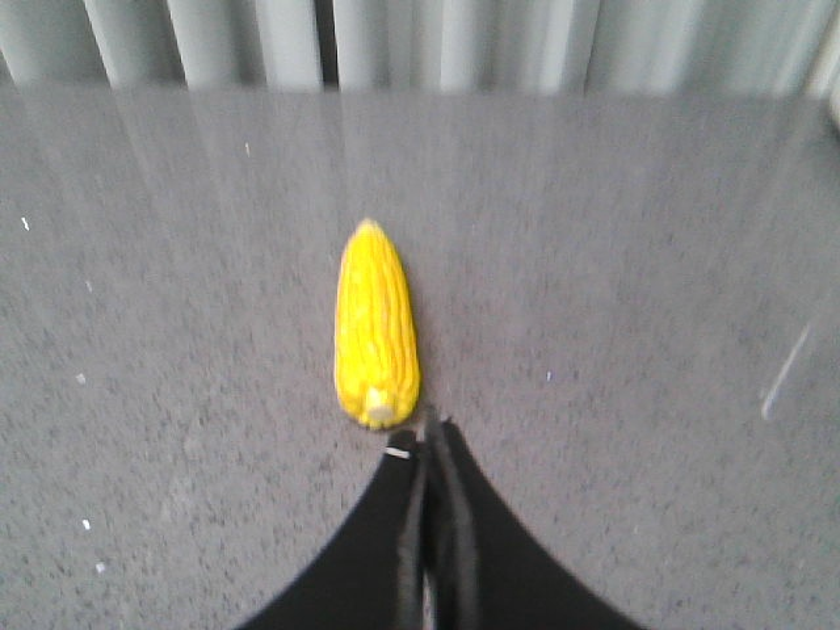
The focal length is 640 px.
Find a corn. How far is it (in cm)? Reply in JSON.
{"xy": [377, 368], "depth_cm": 36.2}
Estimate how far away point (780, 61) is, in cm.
68.7
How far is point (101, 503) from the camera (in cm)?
35.0
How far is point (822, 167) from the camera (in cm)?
60.5
